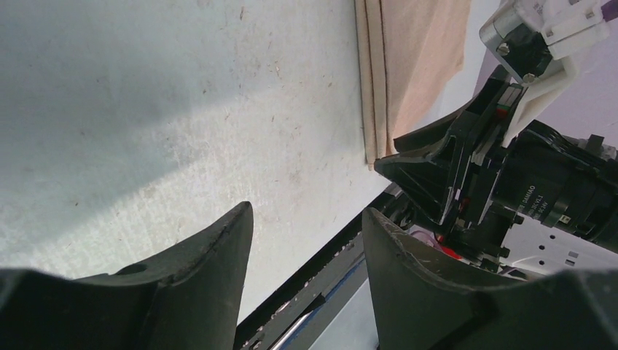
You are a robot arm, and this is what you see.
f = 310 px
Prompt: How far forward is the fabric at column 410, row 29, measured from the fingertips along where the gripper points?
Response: 215 millimetres

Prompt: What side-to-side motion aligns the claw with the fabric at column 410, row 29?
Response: 98 millimetres right

